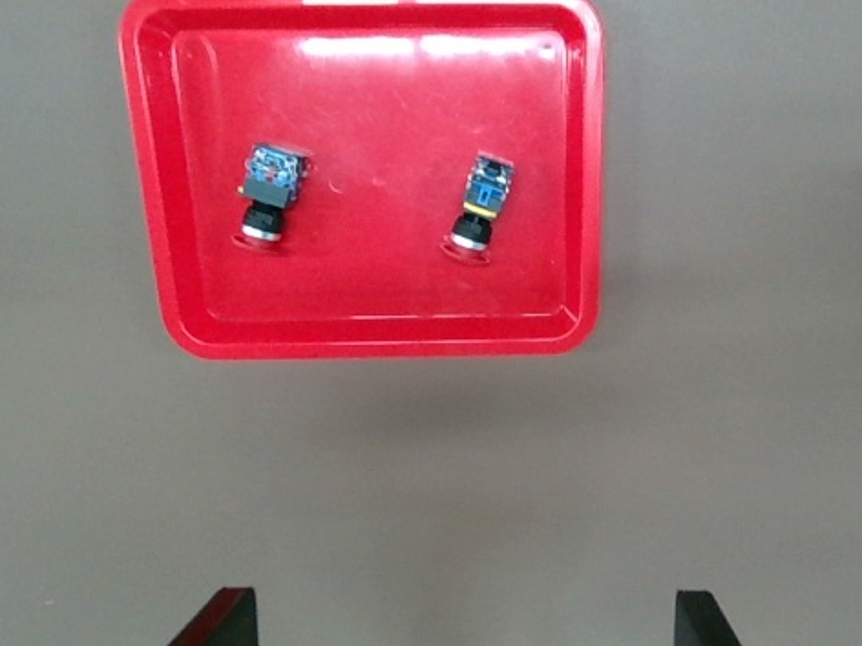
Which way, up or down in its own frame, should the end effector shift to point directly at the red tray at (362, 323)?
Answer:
Up.
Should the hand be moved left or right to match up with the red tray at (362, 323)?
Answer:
Left.
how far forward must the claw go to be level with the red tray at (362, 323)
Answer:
Around 40.3 cm.
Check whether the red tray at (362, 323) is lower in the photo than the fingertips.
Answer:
No.
